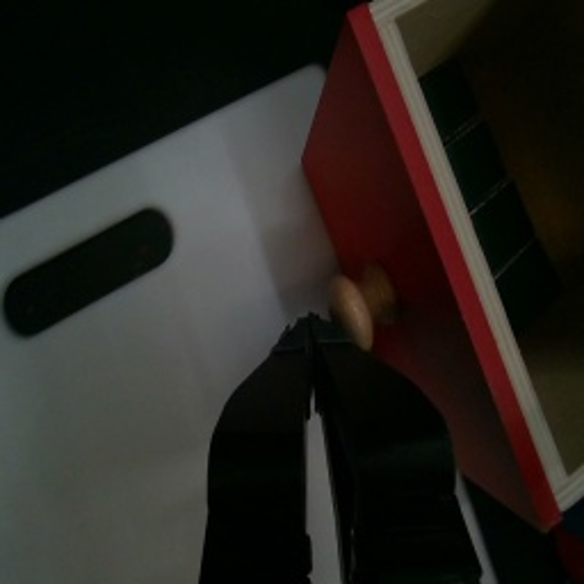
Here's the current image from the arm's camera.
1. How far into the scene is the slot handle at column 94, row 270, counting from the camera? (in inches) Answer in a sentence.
In camera coordinates, the slot handle at column 94, row 270 has a depth of 6.8 inches.
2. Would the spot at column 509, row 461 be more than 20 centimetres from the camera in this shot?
nope
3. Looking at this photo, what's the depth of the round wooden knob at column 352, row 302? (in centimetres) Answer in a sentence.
The round wooden knob at column 352, row 302 is at a depth of 13.8 centimetres.
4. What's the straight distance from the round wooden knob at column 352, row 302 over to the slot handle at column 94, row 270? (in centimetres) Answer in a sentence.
The distance of the round wooden knob at column 352, row 302 from the slot handle at column 94, row 270 is about 12.5 centimetres.
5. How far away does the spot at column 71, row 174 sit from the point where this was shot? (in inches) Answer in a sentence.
The range from the camera to the spot at column 71, row 174 is 6.9 inches.
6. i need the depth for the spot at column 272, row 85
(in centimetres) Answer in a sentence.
The camera is separated from the spot at column 272, row 85 by 18.9 centimetres.
